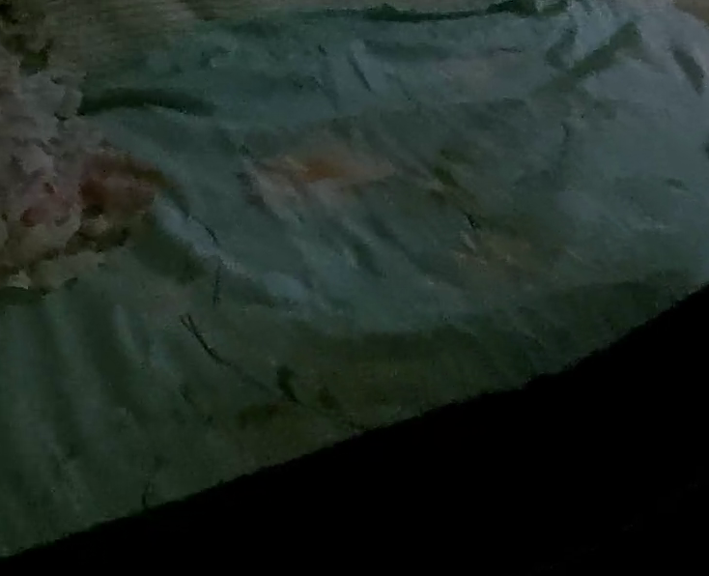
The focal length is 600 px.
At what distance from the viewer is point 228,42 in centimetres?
54.4

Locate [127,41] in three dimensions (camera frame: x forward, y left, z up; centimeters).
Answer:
(49.8, 21.0, 24.0)

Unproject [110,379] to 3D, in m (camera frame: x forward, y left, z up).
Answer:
(0.291, 0.127, -0.041)

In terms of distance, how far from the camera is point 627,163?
0.418 metres

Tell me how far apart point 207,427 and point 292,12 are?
18.30 inches

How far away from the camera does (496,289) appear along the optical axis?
1.061ft

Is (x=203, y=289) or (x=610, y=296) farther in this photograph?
(x=203, y=289)

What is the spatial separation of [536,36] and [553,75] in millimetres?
82

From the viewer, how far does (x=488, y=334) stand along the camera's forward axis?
28.8 centimetres

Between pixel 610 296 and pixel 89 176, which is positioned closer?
pixel 610 296

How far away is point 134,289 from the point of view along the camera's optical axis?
0.345 m

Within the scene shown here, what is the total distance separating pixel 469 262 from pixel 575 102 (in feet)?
0.807

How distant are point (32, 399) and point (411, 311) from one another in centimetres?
20.8

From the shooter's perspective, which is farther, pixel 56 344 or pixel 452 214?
pixel 452 214

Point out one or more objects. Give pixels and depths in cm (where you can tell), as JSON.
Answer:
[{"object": "black pants", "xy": [387, 562]}, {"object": "teal bedspread", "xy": [426, 206], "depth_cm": 40.1}]

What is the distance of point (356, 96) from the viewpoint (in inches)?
21.13

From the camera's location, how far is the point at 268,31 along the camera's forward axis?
22.02 inches

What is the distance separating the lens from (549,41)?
0.626 m
